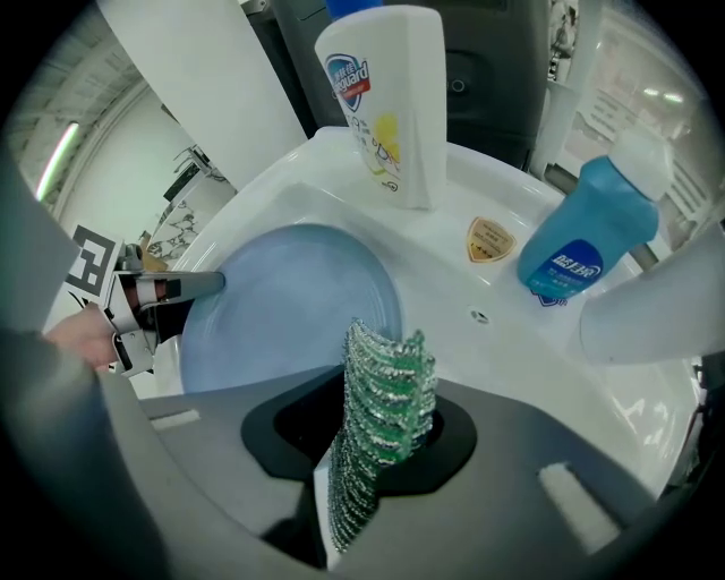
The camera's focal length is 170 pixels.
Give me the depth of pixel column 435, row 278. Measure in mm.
139 mm.
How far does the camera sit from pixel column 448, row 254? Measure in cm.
12.3 cm.
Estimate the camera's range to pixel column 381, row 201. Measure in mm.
159 mm.
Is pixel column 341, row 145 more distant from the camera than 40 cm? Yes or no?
No.
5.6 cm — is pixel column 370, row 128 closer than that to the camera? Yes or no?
No.
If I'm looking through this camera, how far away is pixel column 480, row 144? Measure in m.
0.132 m.
